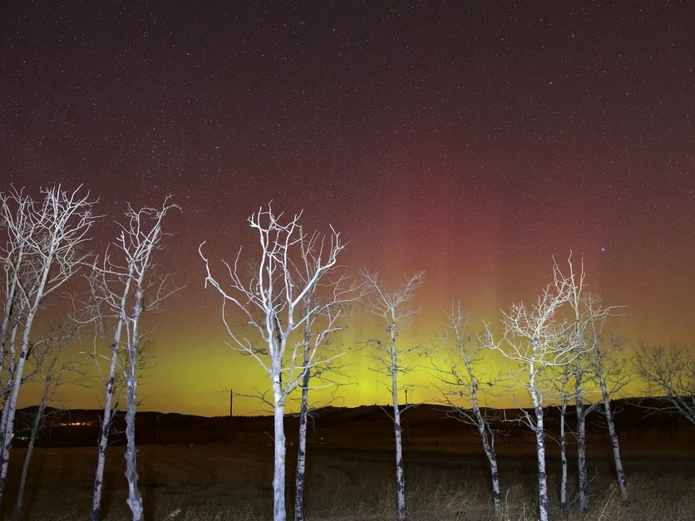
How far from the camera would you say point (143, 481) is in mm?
48362

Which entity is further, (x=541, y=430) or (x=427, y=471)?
(x=427, y=471)

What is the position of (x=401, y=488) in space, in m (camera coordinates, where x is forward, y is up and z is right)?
(23.61, -9.42, 2.27)

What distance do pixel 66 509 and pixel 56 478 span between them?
18493 millimetres

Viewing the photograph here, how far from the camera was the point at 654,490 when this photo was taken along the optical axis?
26074 mm

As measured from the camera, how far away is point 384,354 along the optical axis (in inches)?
1033

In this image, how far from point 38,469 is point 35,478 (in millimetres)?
7560

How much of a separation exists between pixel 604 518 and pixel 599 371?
6.89 meters

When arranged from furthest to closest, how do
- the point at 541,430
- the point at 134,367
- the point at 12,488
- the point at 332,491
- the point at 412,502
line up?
the point at 12,488 → the point at 332,491 → the point at 412,502 → the point at 134,367 → the point at 541,430

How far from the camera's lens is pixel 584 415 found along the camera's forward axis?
23968mm

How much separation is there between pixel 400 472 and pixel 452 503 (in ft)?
12.9

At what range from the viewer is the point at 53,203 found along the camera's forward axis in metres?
16.0

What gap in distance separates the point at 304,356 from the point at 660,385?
62.2 feet

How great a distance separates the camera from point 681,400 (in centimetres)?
2771

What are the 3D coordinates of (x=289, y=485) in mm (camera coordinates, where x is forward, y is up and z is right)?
(42186, -16553, -4206)

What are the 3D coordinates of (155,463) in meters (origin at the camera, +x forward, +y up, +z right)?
(63.82, -22.41, -21.12)

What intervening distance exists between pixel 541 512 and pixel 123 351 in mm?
14539

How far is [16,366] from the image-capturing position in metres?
16.9

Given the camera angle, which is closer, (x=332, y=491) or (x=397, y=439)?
(x=397, y=439)

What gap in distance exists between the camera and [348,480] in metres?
44.9

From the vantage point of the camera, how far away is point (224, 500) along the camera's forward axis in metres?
36.6

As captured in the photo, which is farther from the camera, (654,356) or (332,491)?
(332,491)

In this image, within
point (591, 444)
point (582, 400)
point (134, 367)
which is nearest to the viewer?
point (134, 367)
